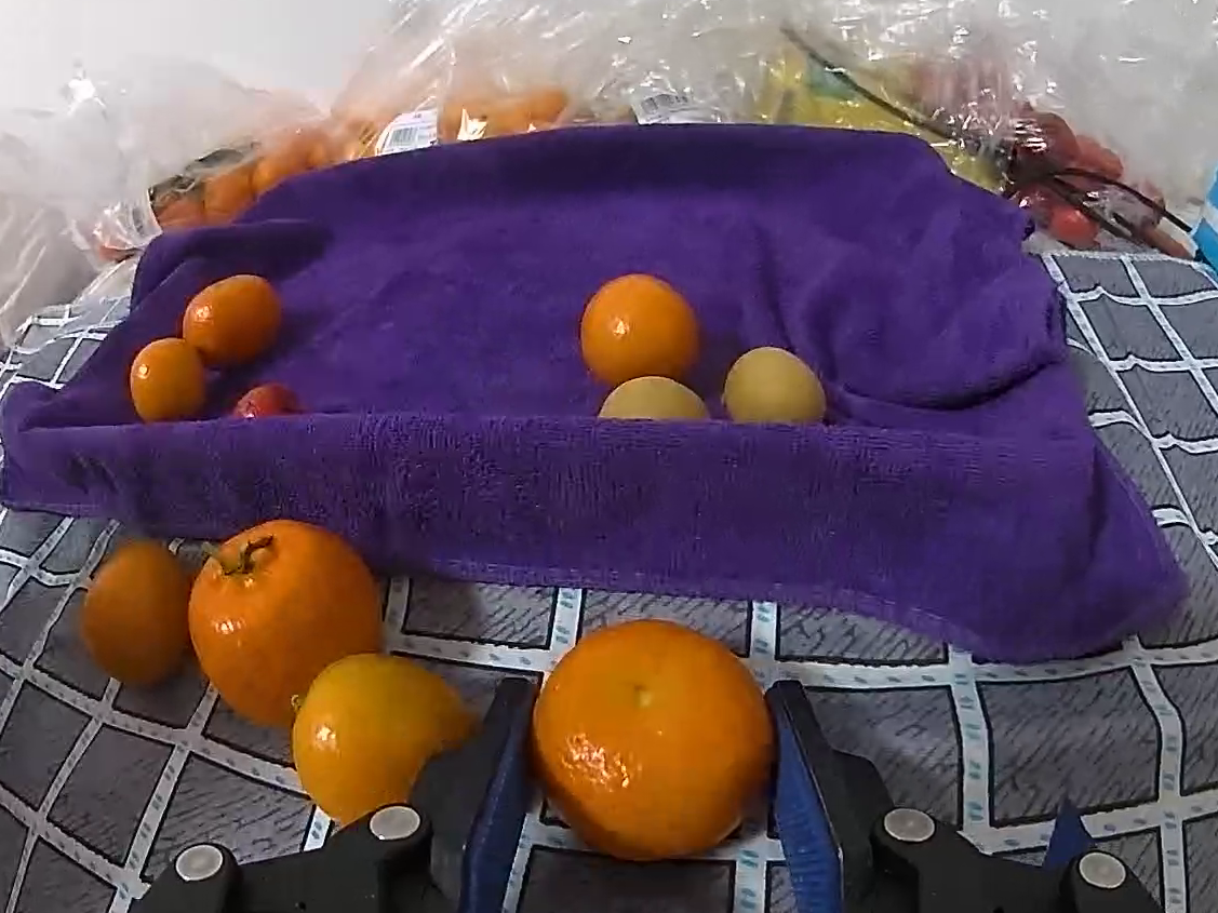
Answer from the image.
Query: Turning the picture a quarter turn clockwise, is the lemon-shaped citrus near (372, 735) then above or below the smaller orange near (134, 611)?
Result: Below
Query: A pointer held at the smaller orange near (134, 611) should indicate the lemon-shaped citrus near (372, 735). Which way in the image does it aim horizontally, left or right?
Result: Right
